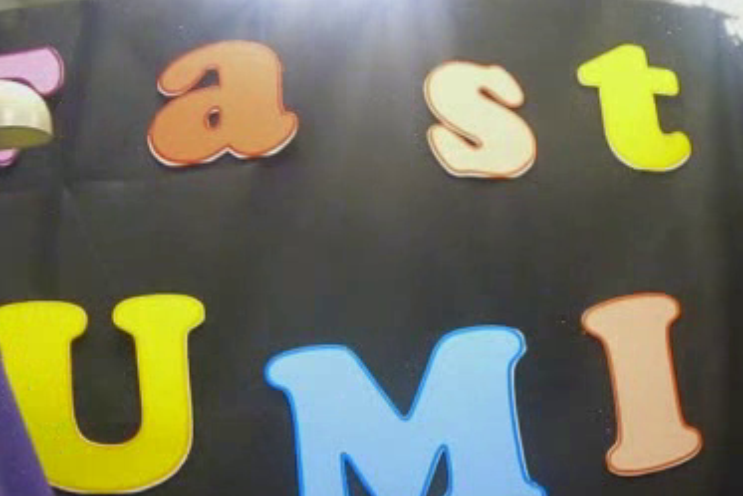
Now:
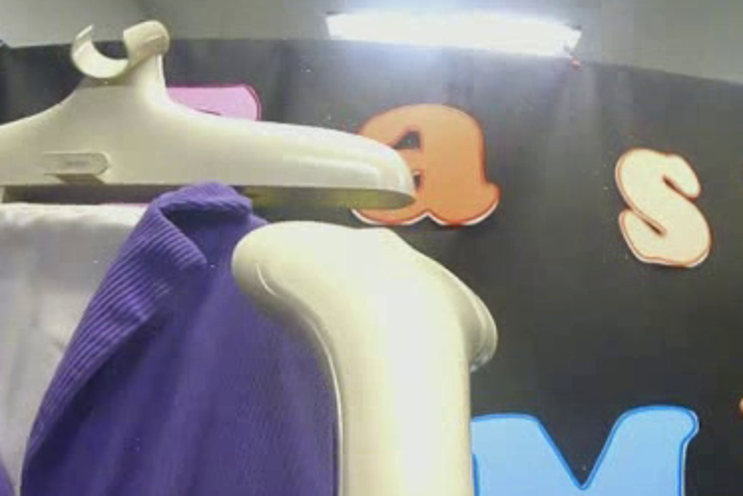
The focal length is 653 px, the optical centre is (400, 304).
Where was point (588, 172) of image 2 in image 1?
[397, 91]
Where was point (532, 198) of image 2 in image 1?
[336, 122]
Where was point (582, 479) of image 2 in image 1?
[404, 409]
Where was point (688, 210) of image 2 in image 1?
[509, 119]
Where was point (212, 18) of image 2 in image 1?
out of view
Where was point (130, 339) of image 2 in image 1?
out of view
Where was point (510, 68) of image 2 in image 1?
out of view
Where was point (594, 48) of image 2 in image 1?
out of view
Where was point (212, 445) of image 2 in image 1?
out of view
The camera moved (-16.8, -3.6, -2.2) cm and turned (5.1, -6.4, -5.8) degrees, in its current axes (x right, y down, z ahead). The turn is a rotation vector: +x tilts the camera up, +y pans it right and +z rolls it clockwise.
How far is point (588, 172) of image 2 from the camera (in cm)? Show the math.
In image 1: (397, 91)
Lens distortion: too large to triangulate
Depth by eye ≈ 98.9 cm
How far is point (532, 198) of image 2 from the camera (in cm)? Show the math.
In image 1: (336, 122)
Lens distortion: too large to triangulate
Depth by eye ≈ 97.3 cm
